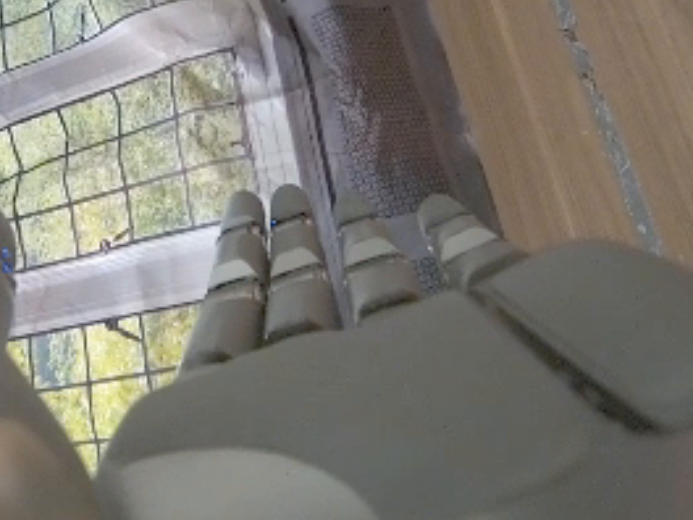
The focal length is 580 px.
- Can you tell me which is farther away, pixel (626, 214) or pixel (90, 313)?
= pixel (90, 313)
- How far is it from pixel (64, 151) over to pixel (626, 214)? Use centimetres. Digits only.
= 51.1
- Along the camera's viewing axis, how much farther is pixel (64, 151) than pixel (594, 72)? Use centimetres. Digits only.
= 23.2
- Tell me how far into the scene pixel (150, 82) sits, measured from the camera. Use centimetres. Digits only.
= 57.3
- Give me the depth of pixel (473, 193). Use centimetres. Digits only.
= 61.9
